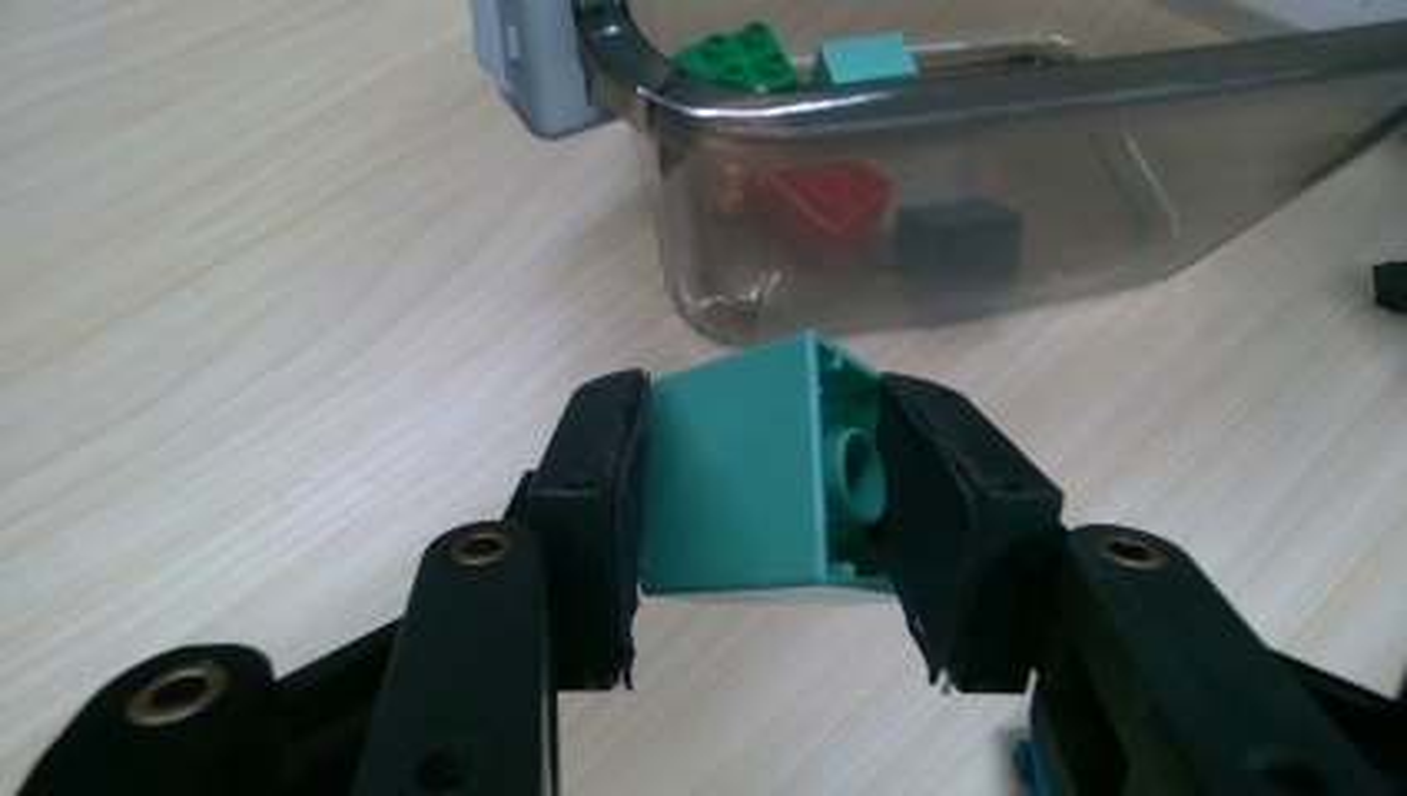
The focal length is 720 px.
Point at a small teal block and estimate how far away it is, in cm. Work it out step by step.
Position in the image: (871, 58)
Edges: (819, 63), (912, 55)
Apparent span = √((912 - 819)² + (63 - 55)²) = 93 px
Physical span ≈ 3.4 cm
Depth = focal length × physical span / apparent span = 720 × 3.4 / 93 = 26.3 cm
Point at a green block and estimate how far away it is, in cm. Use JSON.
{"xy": [741, 58], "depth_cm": 26.9}
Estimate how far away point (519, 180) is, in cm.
27.5
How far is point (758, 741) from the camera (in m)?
0.205
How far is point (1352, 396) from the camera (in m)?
0.253
